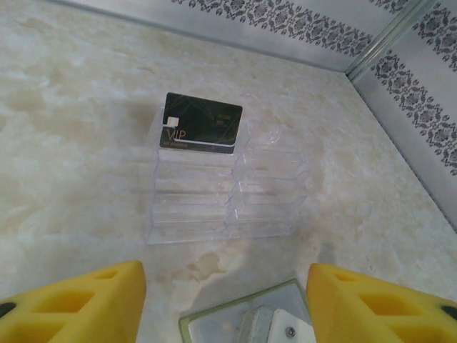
- what is distance of the black credit card to the camera
(in inches) Round it.
- Roughly 11 inches.
- I need the width of the black credit card. (in inches) Round it.
- Around 2 inches, I'd say.
